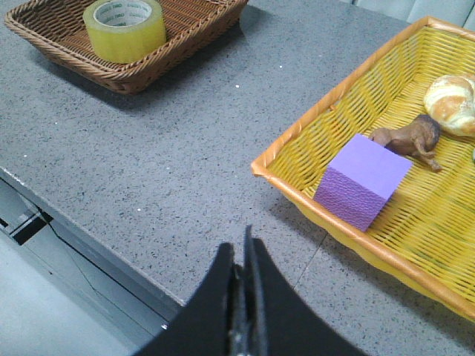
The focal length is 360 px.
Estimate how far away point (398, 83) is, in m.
0.501
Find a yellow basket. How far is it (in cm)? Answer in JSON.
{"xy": [297, 148], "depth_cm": 37.7}
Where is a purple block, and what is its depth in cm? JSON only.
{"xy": [363, 180], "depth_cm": 32.7}
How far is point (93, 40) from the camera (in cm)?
52.3
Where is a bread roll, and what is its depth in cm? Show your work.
Location: (452, 102)
Endpoints: (449, 75), (449, 133)
Apparent size = 133 - 75 = 58 px
True size ≈ 7.3 cm
Depth = focal length * true size / apparent size = 360 * 7.3 / 58 = 45.3 cm
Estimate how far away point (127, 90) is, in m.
0.487
